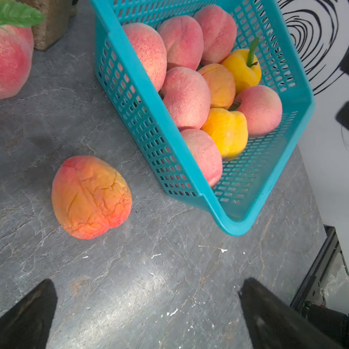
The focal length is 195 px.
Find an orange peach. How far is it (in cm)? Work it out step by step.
Location: (90, 196)
Edges: (70, 158), (106, 231)
Span in the image = √((106 - 70)² + (231 - 158)²) = 81 px
True span ≈ 6.7 cm
Distance = focal length · true span / span in the image = 195 · 6.7 / 81 = 16.1 cm
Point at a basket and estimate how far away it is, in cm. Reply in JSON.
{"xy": [233, 223], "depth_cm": 18.2}
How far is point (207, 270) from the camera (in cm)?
29.8
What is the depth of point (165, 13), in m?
0.264
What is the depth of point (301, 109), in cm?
33.0
